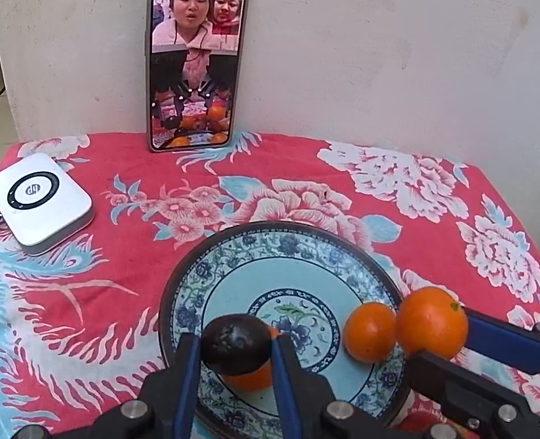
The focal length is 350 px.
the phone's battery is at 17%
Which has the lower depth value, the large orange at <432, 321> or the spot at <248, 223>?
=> the large orange at <432, 321>
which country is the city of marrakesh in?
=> marrakesh is in morocco.
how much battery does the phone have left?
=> 17%
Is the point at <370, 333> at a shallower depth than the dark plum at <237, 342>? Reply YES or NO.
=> NO
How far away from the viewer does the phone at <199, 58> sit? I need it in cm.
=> 24.7cm
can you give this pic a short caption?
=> robot grippers handling fruit over a plate
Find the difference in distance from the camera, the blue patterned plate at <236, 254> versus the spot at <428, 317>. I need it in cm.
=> 9.3cm
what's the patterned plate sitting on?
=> a red floral cloth
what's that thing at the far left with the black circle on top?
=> it's a white, rounded square gadget.
